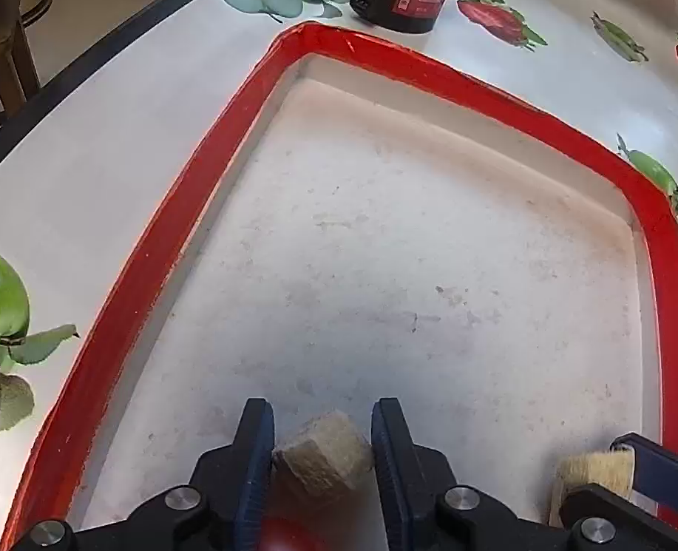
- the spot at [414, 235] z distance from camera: 17.1 centimetres
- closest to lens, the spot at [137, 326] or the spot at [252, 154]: The spot at [137, 326]
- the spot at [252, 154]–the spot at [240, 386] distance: 9.1 centimetres
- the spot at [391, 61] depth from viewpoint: 18.6 centimetres
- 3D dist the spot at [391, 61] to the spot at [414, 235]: 8.1 centimetres
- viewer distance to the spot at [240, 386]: 13.0 centimetres
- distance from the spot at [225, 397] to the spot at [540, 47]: 32.3 centimetres
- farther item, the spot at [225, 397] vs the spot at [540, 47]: The spot at [540, 47]
